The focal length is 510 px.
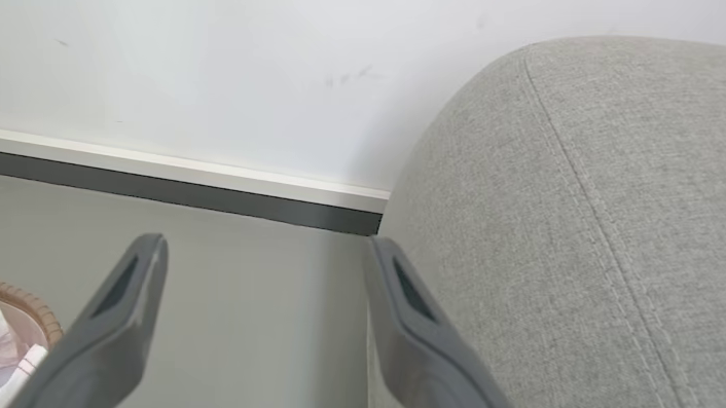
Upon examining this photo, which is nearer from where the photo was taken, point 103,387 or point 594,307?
point 103,387

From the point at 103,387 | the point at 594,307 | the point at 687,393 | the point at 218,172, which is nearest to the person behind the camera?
the point at 103,387

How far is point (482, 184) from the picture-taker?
26.6 centimetres

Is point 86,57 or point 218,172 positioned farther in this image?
point 218,172

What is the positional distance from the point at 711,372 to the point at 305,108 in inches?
16.27

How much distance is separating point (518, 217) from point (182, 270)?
1.298 ft

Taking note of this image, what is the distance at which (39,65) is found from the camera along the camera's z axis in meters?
0.47

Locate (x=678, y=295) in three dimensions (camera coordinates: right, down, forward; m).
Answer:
(0.101, 0.030, 0.179)

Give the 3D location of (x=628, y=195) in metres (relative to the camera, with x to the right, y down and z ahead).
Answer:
(0.102, -0.003, 0.214)

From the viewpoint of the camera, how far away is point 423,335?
0.08 meters

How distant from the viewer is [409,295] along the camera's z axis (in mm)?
92

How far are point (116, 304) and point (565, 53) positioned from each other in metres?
0.29

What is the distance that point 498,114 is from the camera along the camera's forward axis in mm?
291

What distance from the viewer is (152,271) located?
0.09 m

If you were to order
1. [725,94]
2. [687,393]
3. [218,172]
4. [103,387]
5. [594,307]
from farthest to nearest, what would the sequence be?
[218,172] > [725,94] > [594,307] > [687,393] > [103,387]

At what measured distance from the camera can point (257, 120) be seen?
1.696 ft

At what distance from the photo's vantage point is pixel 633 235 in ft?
0.66

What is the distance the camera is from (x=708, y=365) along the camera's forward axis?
160 millimetres

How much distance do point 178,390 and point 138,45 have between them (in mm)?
330

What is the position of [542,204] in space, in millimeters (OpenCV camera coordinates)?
(75, 0, 230)

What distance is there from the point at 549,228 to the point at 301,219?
41.4 cm

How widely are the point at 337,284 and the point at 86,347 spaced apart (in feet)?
1.64

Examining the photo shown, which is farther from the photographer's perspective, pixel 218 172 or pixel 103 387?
pixel 218 172
